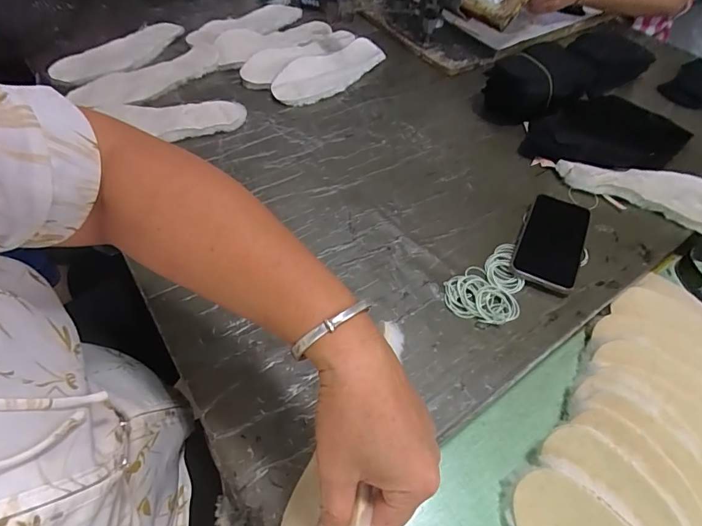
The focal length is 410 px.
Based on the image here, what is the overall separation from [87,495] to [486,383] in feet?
1.117

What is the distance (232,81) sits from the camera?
2.478 feet

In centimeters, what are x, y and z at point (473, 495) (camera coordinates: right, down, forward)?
(12.0, 22.8, 40.4)

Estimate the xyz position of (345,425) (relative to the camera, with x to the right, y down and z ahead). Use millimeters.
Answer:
(-3, 88, 223)

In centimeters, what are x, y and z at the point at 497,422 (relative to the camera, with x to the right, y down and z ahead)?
(15.9, 17.3, 44.7)

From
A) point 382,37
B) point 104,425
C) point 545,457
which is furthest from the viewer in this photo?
point 382,37

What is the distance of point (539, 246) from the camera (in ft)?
1.737

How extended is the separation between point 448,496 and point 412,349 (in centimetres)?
14.4

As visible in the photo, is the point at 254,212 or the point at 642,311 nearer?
the point at 254,212

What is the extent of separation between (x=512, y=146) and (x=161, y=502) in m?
0.666

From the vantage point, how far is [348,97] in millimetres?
738

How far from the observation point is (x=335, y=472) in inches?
9.01

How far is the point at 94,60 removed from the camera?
2.474 ft

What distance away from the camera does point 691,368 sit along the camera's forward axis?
1.488ft

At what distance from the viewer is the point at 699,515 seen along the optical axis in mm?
357

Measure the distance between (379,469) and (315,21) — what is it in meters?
0.882

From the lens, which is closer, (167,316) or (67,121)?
(67,121)

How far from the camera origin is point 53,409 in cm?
22.2

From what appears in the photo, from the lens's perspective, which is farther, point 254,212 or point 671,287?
point 671,287

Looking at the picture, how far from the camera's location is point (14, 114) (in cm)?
21.9

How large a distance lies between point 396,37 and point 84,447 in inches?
37.05

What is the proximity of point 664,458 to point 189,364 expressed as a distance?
45.1 cm

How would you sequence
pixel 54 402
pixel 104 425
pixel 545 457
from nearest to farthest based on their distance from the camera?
pixel 54 402, pixel 104 425, pixel 545 457
